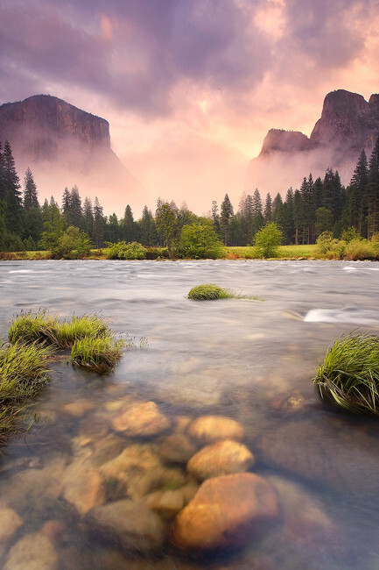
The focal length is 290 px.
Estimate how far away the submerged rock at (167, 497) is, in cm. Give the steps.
Opposite edges: (143, 501), (197, 488)
Physical size: about 35.5 cm
Apparent size = sqrt((197 - 143)^2 + (501 - 488)^2) = 56 px
Distance from the camera = focal length * physical size / apparent size = 290 * 35.5 / 56 = 183.8 cm
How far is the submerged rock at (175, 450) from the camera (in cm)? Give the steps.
Opposite edges: (159, 448), (196, 448)
Physical size: about 29.6 cm
Apparent size = 196 - 159 = 37 px
Distance from the camera = focal length * physical size / apparent size = 290 * 29.6 / 37 = 232.0 cm
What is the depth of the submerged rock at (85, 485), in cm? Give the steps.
Opposite edges: (83, 463), (83, 514)
Physical size: about 34.3 cm
Apparent size = 514 - 463 = 51 px
Distance from the camera = focal length * physical size / apparent size = 290 * 34.3 / 51 = 195.0 cm
